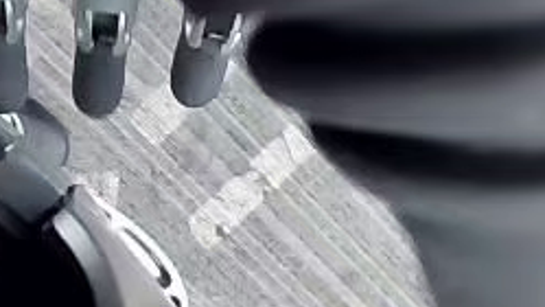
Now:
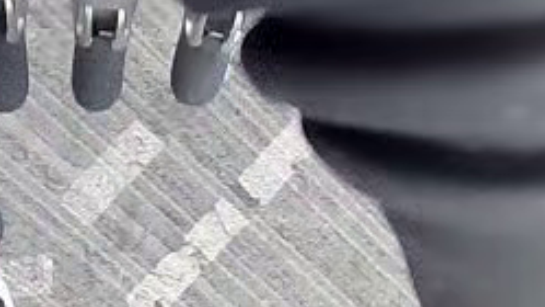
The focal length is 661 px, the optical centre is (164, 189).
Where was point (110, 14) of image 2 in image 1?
on the gripper
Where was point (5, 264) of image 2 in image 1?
[73, 178]
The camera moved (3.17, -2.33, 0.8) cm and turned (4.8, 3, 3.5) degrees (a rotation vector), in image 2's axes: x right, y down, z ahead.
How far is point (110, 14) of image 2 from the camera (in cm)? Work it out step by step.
Same point in image 1: it moves with the camera, so can't triangulate
Depth ≈ 17.8 cm
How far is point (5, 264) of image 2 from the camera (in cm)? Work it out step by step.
Same point in image 1: (73, 178)
Lens distortion: small
With the camera's turn undone = (73, 178) rotated by (-4.8, -3, -3.5) degrees = (38, 240)
Shift in x = 38 - 5 = 33 px
Pixels from centre = 38 - 164 = -126 px
Depth = (focal length * move right - pixels from centre * move ahead) / shift = (661 * 3.17 - (-126) * 0.8) / 33 = (2095.37 - (-100.8)) / 33 = 2196.17 / 33 = 66.6 cm
